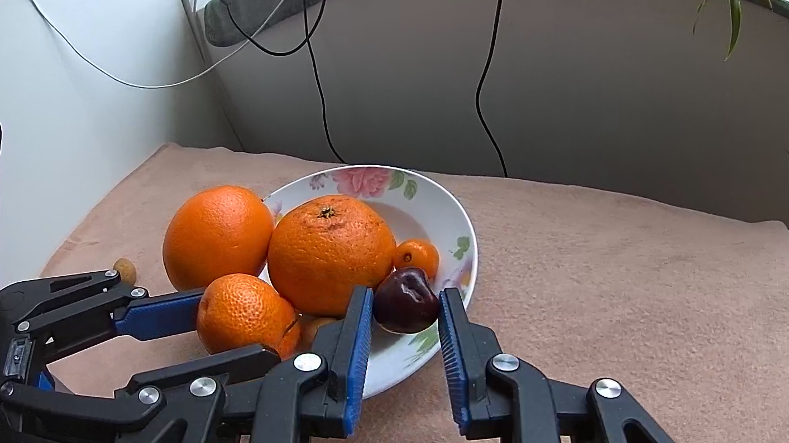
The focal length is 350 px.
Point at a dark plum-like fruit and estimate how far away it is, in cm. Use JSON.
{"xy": [406, 304], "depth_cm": 11.2}
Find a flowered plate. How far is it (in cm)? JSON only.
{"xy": [416, 206], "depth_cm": 23.2}
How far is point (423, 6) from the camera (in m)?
0.321
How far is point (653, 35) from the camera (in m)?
0.239
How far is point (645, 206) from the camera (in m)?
0.218
